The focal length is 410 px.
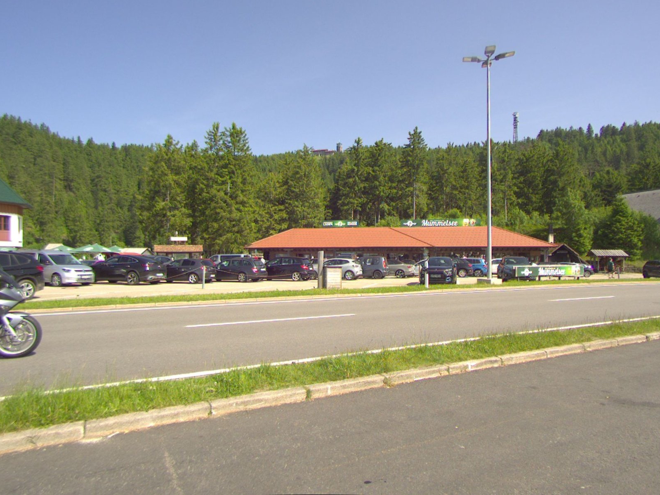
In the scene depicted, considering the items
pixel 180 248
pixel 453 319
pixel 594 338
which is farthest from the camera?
pixel 180 248

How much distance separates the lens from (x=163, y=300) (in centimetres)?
1141

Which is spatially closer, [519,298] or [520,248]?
[519,298]

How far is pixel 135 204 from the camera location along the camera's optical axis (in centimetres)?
5980

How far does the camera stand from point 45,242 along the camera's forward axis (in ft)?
172

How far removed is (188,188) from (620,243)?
60942 mm

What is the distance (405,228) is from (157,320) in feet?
170

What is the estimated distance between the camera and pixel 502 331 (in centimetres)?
676

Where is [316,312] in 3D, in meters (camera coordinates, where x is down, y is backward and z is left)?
(1.51, -9.89, 0.35)

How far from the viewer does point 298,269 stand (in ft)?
84.6

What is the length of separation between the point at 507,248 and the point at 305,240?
27163mm

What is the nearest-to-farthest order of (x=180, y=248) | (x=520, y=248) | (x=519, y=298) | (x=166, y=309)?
(x=166, y=309)
(x=519, y=298)
(x=180, y=248)
(x=520, y=248)

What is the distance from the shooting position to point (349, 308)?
10.5 m

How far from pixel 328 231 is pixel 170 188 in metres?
23.6

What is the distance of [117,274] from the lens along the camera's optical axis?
2137 cm

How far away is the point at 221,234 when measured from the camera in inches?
2195

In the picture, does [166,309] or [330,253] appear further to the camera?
[330,253]

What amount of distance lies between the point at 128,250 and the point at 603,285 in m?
41.9

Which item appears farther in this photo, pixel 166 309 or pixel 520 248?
pixel 520 248

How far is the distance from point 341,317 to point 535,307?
18.9ft

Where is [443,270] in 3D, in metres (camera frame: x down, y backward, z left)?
(1.09, -20.18, -5.54)

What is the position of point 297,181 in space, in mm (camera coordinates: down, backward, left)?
(-12337, -78734, 6399)

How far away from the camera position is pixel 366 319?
8.83 metres
